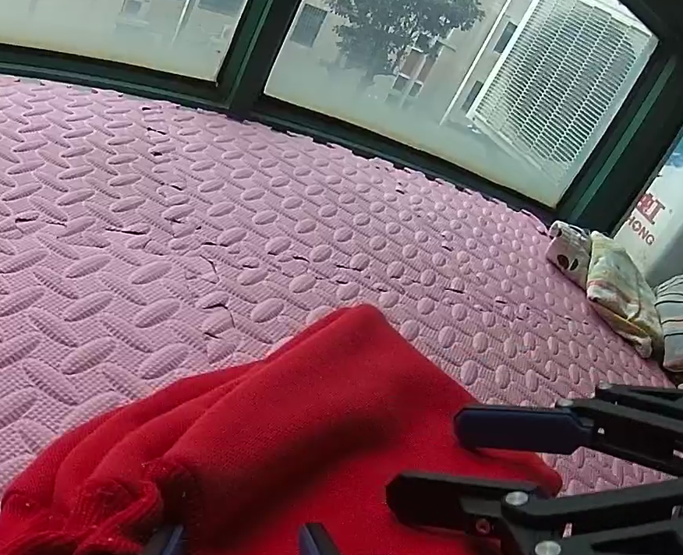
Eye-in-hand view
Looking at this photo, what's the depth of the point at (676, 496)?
0.141 m
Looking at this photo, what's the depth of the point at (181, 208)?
0.422 m
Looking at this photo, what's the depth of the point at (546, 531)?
0.143 m
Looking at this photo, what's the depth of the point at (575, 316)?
0.639 m
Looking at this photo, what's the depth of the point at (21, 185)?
0.358 m
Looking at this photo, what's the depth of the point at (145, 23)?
0.612 m
